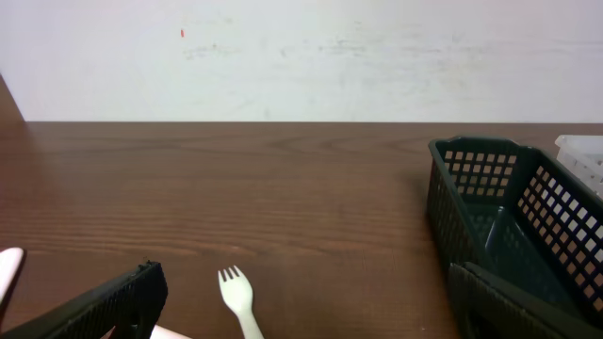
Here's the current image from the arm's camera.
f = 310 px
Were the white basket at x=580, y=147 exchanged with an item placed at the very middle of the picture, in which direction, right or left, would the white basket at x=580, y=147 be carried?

Left.

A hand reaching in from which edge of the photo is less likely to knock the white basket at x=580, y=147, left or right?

Left.

